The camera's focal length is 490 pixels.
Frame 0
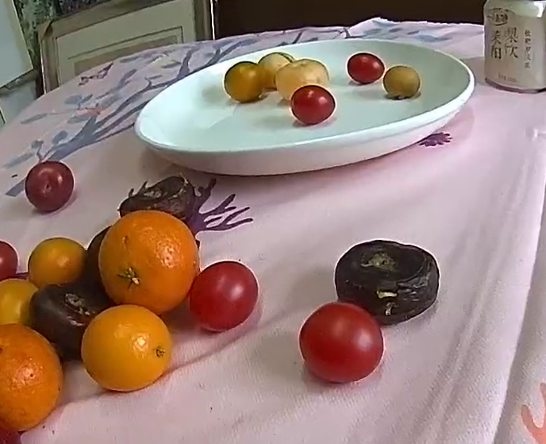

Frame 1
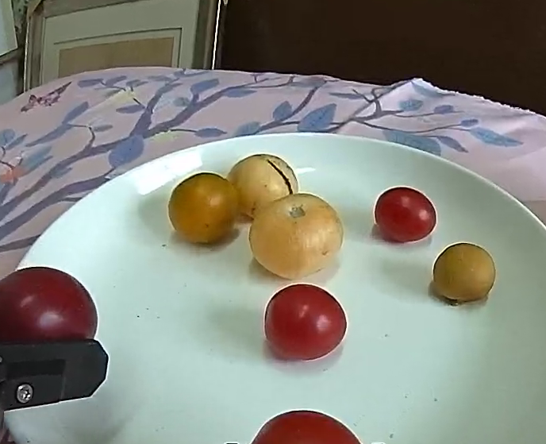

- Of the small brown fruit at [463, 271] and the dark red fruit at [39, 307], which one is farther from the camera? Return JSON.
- {"result": "small brown fruit"}
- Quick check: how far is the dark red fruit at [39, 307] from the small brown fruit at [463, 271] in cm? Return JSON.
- {"result_cm": 17.0}
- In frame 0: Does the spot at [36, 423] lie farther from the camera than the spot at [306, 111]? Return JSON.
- {"result": false}
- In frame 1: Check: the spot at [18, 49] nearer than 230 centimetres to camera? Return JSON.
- {"result": true}
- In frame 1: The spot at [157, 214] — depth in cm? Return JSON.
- {"result_cm": 27.6}
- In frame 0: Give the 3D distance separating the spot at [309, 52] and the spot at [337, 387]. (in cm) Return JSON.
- {"result_cm": 37.3}
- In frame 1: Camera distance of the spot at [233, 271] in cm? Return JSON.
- {"result_cm": 24.0}
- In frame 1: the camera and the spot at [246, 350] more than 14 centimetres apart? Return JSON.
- {"result": true}
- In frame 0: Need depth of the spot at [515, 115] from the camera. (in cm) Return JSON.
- {"result_cm": 34.0}
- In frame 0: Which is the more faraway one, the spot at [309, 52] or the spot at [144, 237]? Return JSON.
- {"result": "spot at [309, 52]"}
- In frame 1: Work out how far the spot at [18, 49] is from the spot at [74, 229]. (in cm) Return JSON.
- {"result_cm": 137.6}
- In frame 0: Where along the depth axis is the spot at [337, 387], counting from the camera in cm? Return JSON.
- {"result_cm": 17.1}
